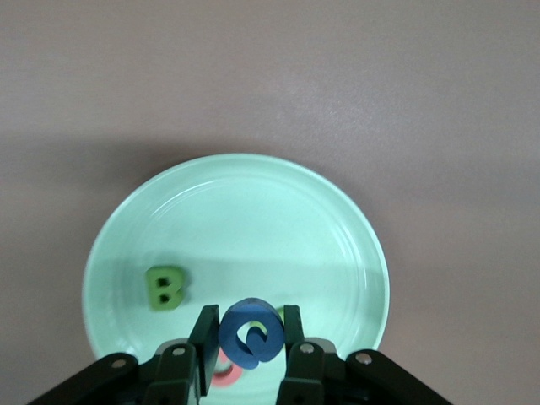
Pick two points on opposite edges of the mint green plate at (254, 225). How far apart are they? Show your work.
Physical size ~ 18.7 cm
Edges: (87, 260), (382, 253)
Apparent size = sqrt((382 - 87)**2 + (260 - 253)**2) = 295 px
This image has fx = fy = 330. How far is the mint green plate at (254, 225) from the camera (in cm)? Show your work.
Distance = focal length * physical size / apparent size = 330 * 18.7 / 295 = 20.9 cm
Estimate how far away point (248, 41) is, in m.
0.209
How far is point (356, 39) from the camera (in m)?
0.213
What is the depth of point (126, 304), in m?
0.227
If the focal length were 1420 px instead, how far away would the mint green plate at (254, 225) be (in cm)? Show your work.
Distance = focal length * physical size / apparent size = 1420 * 18.7 / 295 = 90.0 cm
